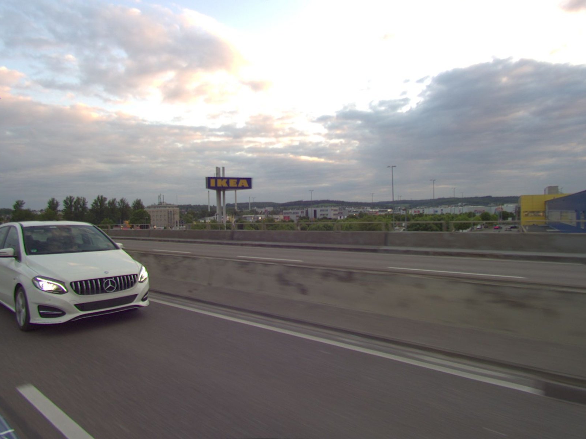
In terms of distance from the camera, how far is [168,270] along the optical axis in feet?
28.2

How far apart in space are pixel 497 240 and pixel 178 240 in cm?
1835

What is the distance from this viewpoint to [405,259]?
40.0ft

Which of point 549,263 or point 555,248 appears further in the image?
point 555,248

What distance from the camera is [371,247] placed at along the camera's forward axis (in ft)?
49.6

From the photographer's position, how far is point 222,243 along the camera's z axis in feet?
67.3

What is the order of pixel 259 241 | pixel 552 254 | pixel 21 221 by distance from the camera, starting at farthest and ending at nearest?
pixel 259 241
pixel 552 254
pixel 21 221

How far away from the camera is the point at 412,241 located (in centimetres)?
1459

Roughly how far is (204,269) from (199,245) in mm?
13674

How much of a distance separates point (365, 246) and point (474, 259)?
4551mm

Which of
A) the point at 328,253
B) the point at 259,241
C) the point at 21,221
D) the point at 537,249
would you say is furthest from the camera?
the point at 259,241

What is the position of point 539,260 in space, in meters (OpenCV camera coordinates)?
(7.19, 1.17, 11.28)

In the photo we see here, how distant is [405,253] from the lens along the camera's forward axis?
1403 centimetres

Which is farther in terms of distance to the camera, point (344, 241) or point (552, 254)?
point (344, 241)

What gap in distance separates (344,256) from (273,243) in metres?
6.01

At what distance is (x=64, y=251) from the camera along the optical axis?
6429 millimetres

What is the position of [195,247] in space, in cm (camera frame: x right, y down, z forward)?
(-534, 149, 1969)

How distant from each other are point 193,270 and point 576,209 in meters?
70.4

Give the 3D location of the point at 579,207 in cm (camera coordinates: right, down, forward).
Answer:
(4265, -179, 5794)

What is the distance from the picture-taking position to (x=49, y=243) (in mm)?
7626

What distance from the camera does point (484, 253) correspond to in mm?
12554

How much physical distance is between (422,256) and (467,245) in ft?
6.14

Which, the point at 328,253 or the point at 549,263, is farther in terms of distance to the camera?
the point at 328,253
